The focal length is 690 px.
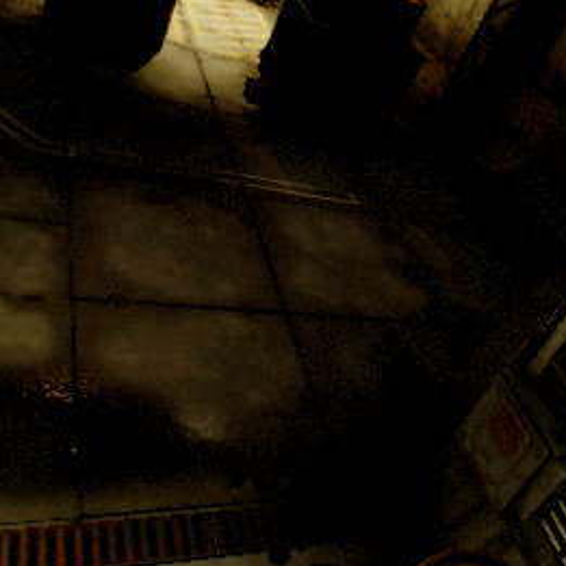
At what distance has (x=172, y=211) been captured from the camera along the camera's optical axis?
18.9 feet

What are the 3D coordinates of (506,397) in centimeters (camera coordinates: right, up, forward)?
(123, -61, 377)

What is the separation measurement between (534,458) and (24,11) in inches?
267

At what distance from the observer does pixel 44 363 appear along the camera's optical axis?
427 centimetres

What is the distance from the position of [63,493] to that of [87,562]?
0.38m

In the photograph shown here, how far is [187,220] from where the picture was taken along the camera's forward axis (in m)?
5.76

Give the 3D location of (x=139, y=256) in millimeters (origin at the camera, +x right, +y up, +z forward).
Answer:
(-995, 228, 5222)

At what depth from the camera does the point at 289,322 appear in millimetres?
5273

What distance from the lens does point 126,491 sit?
386cm

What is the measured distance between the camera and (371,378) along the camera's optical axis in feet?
16.8

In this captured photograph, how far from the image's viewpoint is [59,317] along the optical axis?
4553 mm

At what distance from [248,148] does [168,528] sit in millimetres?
4161

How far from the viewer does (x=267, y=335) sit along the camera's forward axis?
508 cm

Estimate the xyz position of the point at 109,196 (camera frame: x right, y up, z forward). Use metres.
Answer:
(-1.32, 0.72, 5.63)

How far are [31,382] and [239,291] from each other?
1.64 metres

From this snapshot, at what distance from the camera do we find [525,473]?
142 inches
